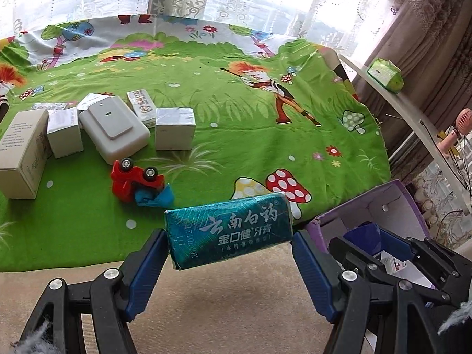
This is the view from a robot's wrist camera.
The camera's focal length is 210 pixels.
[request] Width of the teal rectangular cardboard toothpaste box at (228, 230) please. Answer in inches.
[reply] Side to side, the width of the teal rectangular cardboard toothpaste box at (228, 230) is about 1 in.
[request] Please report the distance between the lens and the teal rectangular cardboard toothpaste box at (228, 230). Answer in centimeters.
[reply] From the viewpoint of this photo, the teal rectangular cardboard toothpaste box at (228, 230) is 10 cm away.
